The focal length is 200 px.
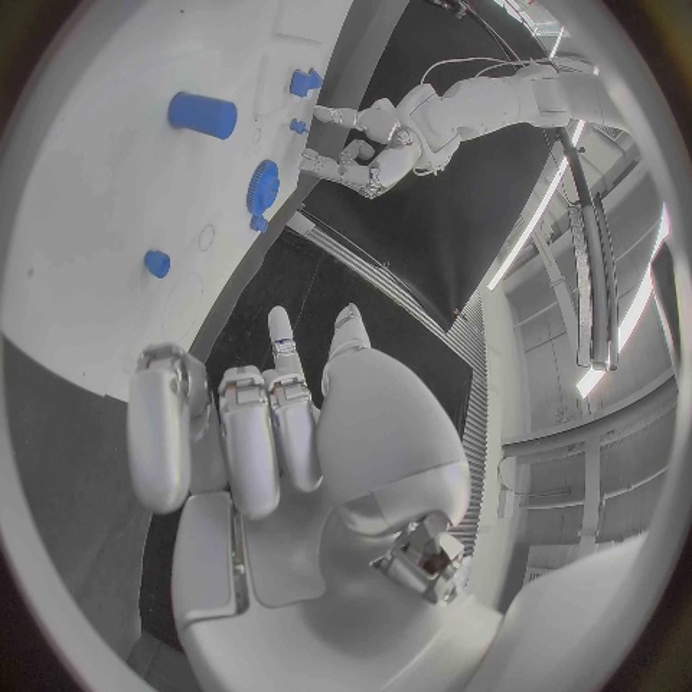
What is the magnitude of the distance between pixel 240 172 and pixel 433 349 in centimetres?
115.3

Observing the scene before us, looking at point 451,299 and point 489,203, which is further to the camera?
point 451,299

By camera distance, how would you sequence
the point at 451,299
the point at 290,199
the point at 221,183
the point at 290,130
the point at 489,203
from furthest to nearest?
the point at 451,299
the point at 489,203
the point at 290,199
the point at 290,130
the point at 221,183

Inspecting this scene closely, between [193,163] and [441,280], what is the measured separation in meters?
1.177

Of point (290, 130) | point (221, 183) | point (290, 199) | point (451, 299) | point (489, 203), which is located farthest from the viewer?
point (451, 299)

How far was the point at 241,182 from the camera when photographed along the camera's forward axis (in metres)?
0.168

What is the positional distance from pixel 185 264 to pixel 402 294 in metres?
1.111

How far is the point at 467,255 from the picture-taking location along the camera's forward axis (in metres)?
0.874

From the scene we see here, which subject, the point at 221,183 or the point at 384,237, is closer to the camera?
the point at 221,183

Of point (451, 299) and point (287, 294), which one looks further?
point (451, 299)

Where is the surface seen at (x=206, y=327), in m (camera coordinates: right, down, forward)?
(-0.195, -0.020, 0.245)

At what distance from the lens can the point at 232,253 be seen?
22.8cm

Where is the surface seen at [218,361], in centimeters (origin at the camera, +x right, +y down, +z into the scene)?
(-47.8, 5.2, 67.5)

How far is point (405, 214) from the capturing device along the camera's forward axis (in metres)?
0.835

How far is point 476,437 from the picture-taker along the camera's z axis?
1.118m

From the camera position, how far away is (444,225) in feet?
2.661

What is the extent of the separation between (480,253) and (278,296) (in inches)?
41.31

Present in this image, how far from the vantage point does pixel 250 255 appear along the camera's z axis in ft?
0.971

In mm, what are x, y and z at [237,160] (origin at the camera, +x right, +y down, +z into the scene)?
(-100, -144, 141)

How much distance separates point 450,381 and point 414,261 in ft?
2.056

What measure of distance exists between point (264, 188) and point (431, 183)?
0.840 m

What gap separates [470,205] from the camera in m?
0.699

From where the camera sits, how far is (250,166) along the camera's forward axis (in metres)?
0.167
